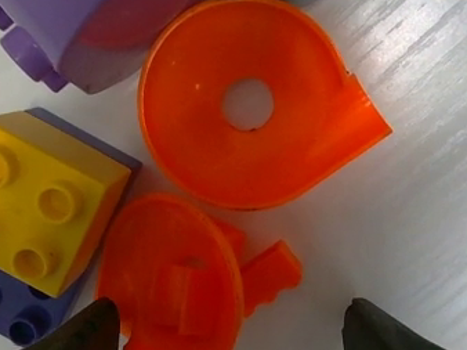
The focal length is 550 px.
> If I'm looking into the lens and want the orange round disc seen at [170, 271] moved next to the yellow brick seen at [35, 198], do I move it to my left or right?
right
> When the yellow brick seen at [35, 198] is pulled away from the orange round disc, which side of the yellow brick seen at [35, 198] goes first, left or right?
left
